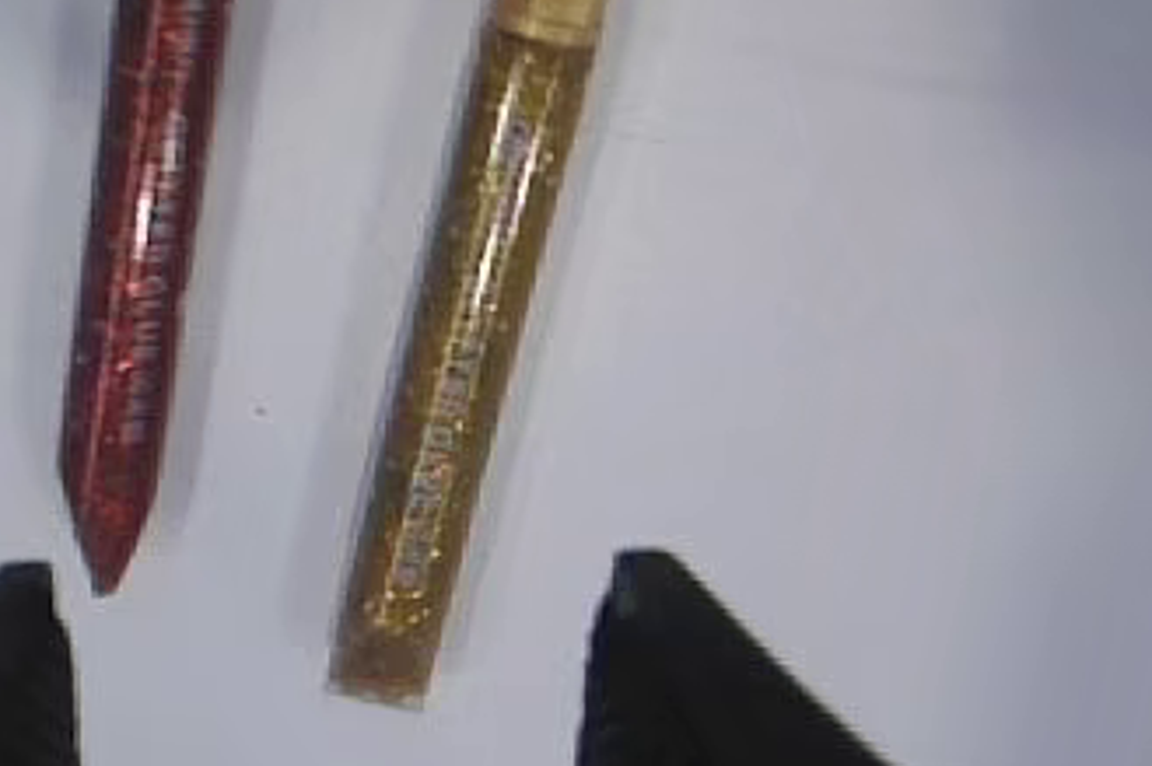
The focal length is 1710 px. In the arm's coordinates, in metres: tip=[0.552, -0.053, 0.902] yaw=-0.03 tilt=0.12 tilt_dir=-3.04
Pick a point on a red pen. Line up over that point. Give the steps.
Red pen: pixel (159, 288)
Where the gripper would land: (407, 84)
Error right in the picture ≈ -0.030 m
Error up in the picture ≈ -0.024 m
Picture right, in the arm's axes = (cos(yaw), sin(yaw)) = (cos(-0.03), sin(-0.03)) = (1.000, -0.030)
Picture up, in the arm's axes = (-sin(yaw), cos(yaw)) = (0.030, 1.000)
Move = error right × picture right + error up × picture up = -0.030 × (1.000, -0.030) + (-0.024) × (0.030, 1.000) = (-0.031, -0.023) m
Goal = tip + move = (0.552, -0.053) + (-0.031, -0.023) = (0.521, -0.076) m
Distance to move = √((-0.031)² + (-0.023)²) = 0.039 m
Lined up already (within 0.02 m)? 0.039 ≥ 0.02, so no
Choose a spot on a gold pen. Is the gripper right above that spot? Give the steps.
Gold pen: pixel (495, 239)
Where the gripper would land: (407, 84)
Error right in the picture ≈ 0.012 m
Error up in the picture ≈ -0.015 m
Picture right, in the arm's axes = (cos(yaw), sin(yaw)) = (cos(-0.03), sin(-0.03)) = (1.000, -0.030)
Picture up, in the arm's axes = (-sin(yaw), cos(yaw)) = (0.030, 1.000)
Move = error right × picture right + error up × picture up = 0.012 × (1.000, -0.030) + (-0.015) × (0.030, 1.000) = (0.012, -0.015) m
Goal = tip + move = (0.552, -0.053) + (0.012, -0.015) = (0.564, -0.068) m
Distance to move = √(0.012² + (-0.015)²) = 0.019 m
Lined up (within 0.02 m)? 0.019 < 0.02, so yes
